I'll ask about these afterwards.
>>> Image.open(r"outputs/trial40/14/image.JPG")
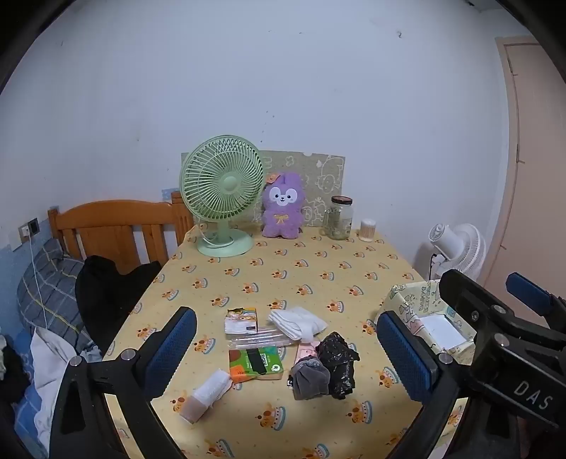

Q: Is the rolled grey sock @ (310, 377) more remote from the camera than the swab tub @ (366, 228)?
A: no
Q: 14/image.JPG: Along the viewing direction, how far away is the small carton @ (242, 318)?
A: around 12.7 inches
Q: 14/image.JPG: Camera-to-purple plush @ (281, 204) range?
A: around 27.1 inches
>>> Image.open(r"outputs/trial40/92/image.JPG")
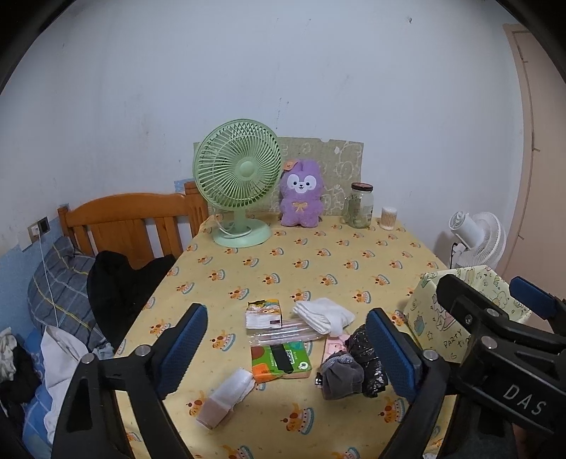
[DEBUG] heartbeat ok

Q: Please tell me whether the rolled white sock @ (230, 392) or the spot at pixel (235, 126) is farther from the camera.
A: the spot at pixel (235, 126)
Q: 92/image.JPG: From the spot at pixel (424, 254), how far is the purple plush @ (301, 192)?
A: around 16.3 inches
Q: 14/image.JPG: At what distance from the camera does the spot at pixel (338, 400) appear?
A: around 9.3 inches
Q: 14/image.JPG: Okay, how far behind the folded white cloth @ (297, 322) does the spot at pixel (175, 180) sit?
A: around 15.8 inches
